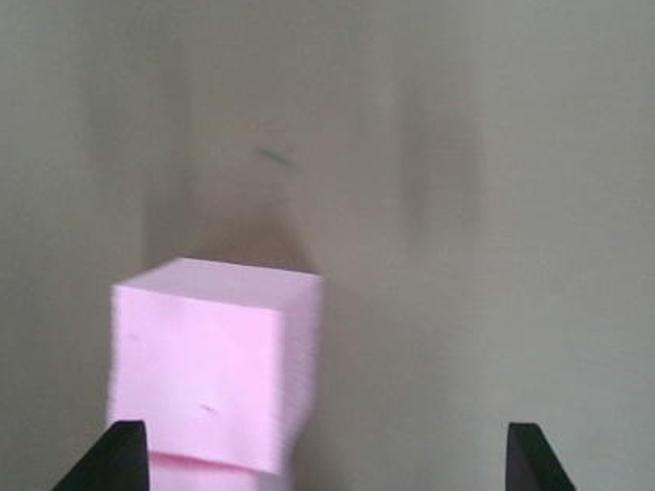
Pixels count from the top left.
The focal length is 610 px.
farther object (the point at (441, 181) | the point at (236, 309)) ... point at (441, 181)
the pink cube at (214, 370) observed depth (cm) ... 21.5
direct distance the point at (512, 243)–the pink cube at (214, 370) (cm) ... 12.7
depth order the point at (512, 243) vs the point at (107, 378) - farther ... point at (107, 378)
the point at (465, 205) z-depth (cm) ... 24.9
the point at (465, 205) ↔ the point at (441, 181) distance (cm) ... 1.4
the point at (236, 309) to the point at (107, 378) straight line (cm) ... 11.3
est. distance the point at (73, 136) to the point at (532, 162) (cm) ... 19.8
